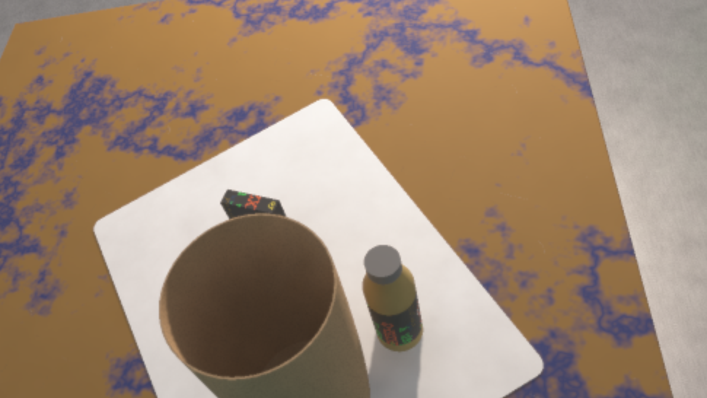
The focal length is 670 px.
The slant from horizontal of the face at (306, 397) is 89°.
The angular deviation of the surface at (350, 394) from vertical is 2°.
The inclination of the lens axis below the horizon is 54°.
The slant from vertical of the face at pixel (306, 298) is 2°.
